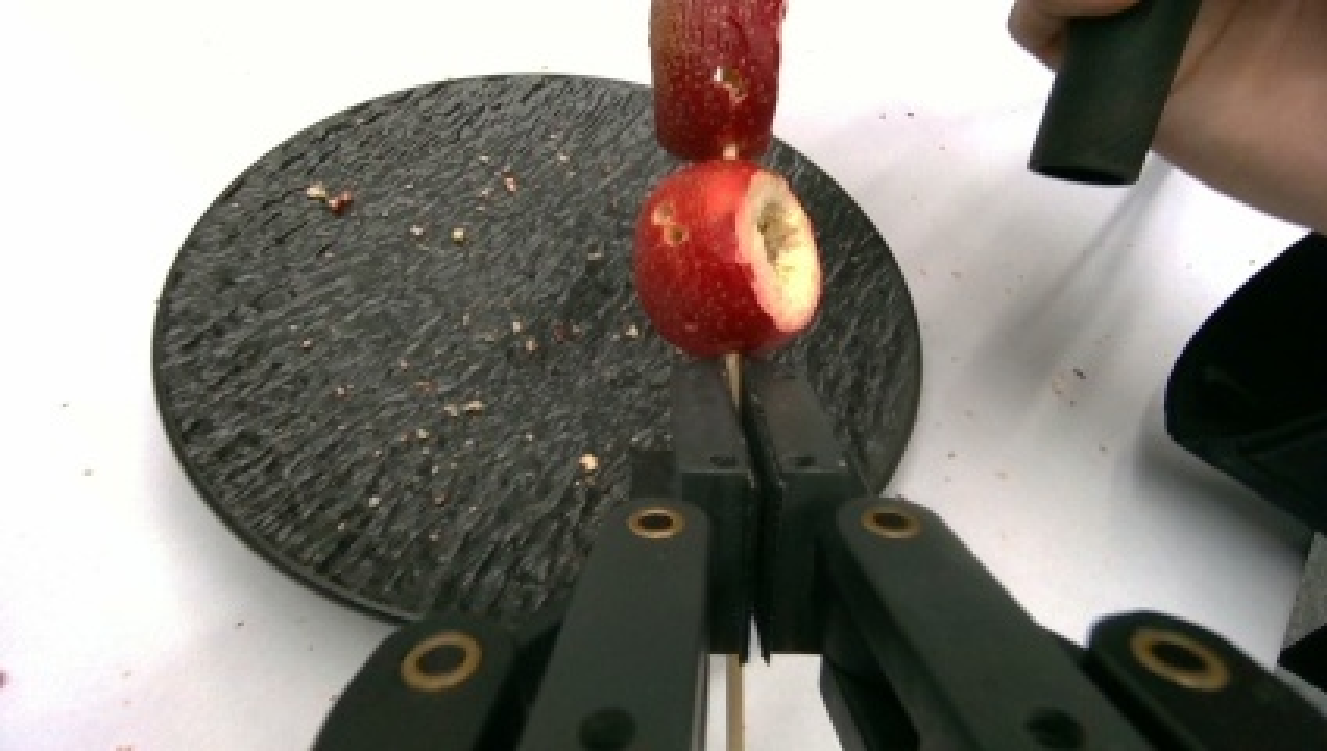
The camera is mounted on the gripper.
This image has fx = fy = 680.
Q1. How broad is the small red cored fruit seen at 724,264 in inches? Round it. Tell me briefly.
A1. I'd estimate 1 inch.

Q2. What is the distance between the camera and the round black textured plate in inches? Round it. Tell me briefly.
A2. Somewhere near 7 inches.

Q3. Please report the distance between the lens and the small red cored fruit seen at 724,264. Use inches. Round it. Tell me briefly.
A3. The camera is 3 inches from the small red cored fruit seen at 724,264.

